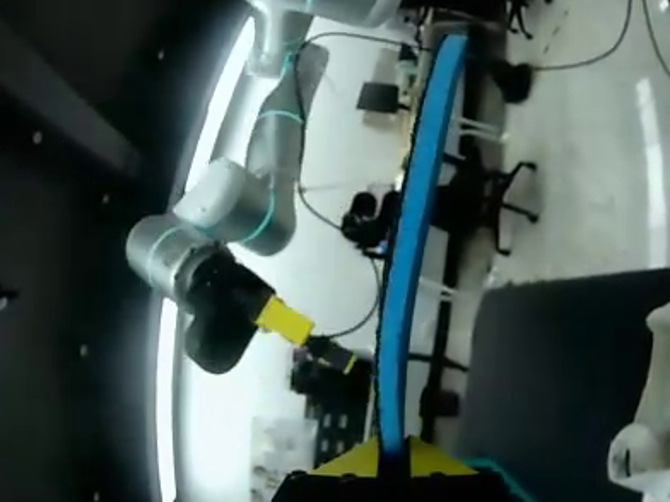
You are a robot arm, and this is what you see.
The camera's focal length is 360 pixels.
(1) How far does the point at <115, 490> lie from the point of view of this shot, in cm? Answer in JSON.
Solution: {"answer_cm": 249.5}
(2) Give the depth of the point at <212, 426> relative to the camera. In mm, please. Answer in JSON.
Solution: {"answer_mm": 3006}
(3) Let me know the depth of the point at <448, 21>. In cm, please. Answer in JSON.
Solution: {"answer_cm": 308.4}
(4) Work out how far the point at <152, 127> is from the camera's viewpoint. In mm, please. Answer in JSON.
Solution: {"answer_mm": 3101}
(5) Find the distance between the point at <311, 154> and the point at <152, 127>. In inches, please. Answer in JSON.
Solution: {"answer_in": 64.5}
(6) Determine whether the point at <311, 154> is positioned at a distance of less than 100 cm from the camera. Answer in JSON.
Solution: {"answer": false}
